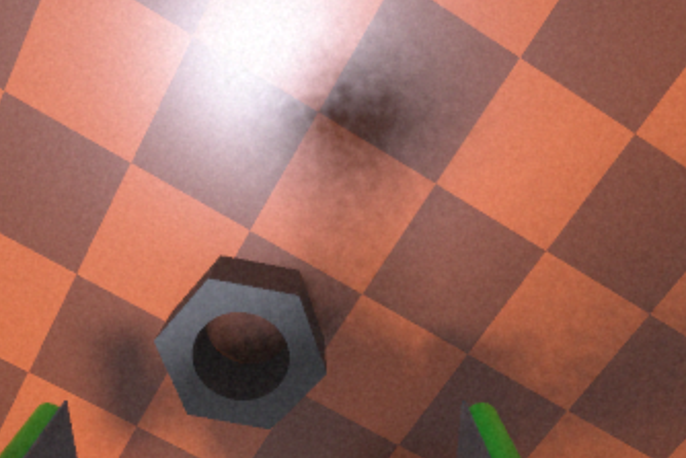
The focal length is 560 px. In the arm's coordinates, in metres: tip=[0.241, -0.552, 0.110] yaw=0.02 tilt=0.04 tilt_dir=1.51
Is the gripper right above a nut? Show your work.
Nut: at (231, 378)
Going straight down, the gripper lands at: (276, 345)
Gap right in the image ≈ -0.012 m
Gap up in the image ≈ -0.005 m
Image right, in the arm's axes = (cos(yaw), sin(yaw)) = (cos(0.02), sin(0.02)) = (1.000, 0.020)
Image up, in the arm's axes = (-sin(yaw), cos(yaw)) = (-0.020, 1.000)
Move = gap right × image right + gap up × image up = -0.012 × (1.000, 0.020) + (-0.005) × (-0.020, 1.000) = (-0.012, -0.005) m
Goal = tip + move = (0.241, -0.552) + (-0.012, -0.005) = (0.229, -0.557) m
Length of the move = √((-0.012)² + (-0.005)²) = 0.013 m
Lined up (within 0.02 m)? 0.013 < 0.02, so yes
